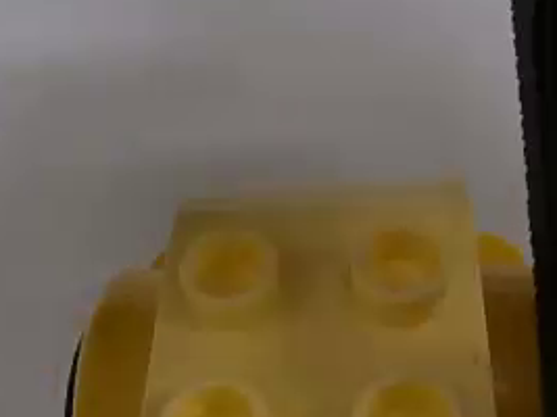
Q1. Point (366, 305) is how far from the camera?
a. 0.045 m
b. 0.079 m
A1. b

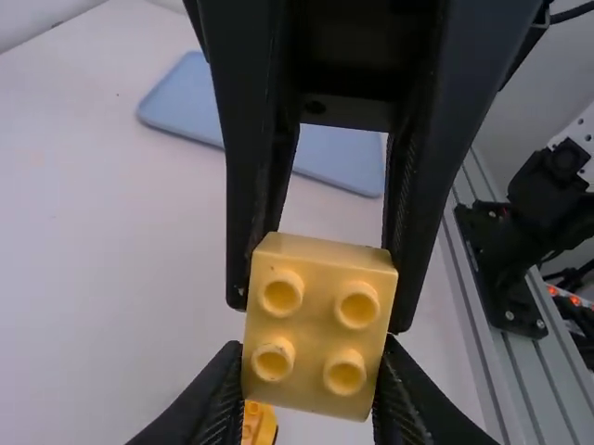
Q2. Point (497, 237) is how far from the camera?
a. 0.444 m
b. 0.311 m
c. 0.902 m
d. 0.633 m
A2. a

